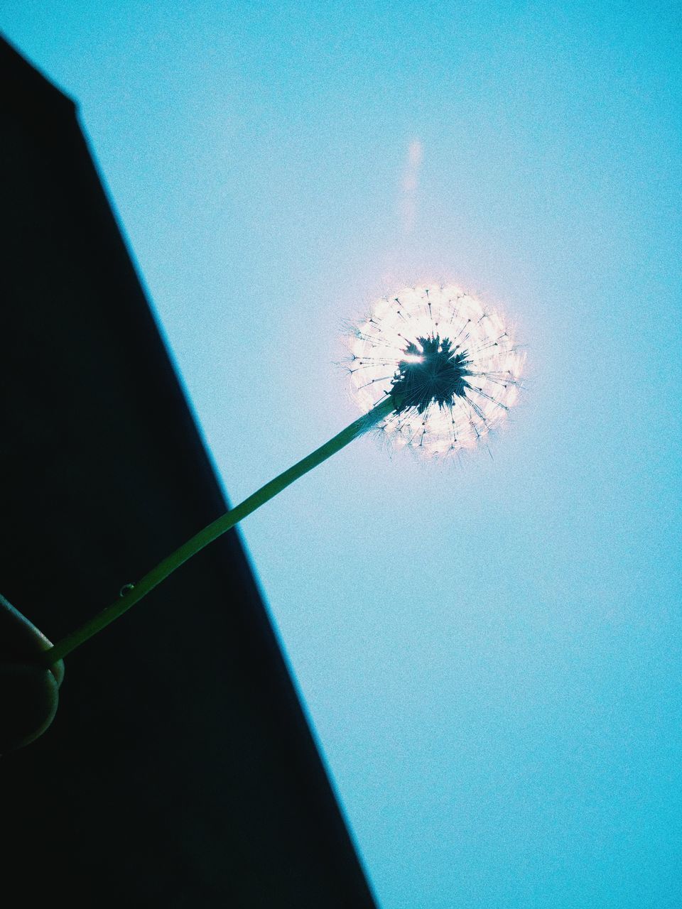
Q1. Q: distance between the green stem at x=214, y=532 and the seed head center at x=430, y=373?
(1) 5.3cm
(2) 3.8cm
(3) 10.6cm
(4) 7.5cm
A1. 4

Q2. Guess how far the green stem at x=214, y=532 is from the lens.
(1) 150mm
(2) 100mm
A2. 2

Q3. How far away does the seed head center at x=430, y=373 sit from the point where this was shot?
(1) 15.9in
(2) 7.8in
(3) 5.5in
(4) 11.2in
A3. 3

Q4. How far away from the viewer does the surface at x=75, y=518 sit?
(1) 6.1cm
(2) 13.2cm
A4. 2

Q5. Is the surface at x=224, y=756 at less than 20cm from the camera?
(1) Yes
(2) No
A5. 1

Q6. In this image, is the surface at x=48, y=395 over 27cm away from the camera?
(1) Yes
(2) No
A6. 2

